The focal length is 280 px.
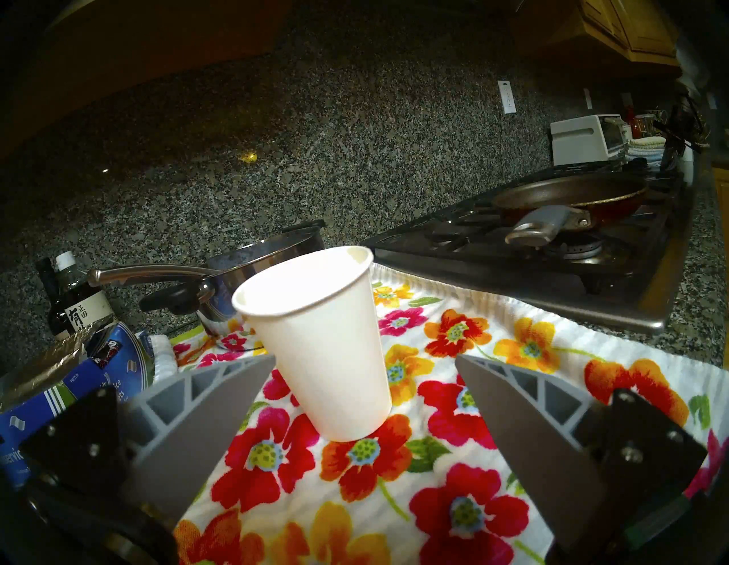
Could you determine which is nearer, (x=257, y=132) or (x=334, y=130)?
(x=257, y=132)

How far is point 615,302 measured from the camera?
0.202 meters

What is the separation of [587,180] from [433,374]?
0.421 metres

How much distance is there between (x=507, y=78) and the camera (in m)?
0.817

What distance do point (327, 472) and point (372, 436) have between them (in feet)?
0.115

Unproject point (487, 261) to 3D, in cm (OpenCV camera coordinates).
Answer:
(15.0, -2.7, 32.7)

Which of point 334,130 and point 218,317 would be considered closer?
point 218,317

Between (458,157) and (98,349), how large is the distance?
869mm

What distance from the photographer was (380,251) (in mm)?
503

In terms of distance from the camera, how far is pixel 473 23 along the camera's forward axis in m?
0.714

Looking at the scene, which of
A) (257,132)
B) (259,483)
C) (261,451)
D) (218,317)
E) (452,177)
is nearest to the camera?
(259,483)

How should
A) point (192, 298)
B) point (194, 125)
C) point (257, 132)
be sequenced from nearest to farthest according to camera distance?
point (192, 298), point (194, 125), point (257, 132)

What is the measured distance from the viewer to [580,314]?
0.688 feet

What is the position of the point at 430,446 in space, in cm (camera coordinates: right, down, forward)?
(3.8, 9.2, 14.9)

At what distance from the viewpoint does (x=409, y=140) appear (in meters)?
0.680

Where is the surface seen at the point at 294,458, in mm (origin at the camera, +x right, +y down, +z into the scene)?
(-44, 111, 166)

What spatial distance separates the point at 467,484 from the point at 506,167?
99.7 cm

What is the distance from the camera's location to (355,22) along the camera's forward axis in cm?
55.3

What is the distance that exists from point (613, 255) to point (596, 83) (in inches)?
70.88

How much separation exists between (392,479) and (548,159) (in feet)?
4.180

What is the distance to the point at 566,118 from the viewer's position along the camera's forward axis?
1.035 metres

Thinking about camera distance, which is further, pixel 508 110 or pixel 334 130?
pixel 508 110

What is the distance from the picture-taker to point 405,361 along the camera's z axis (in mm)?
228
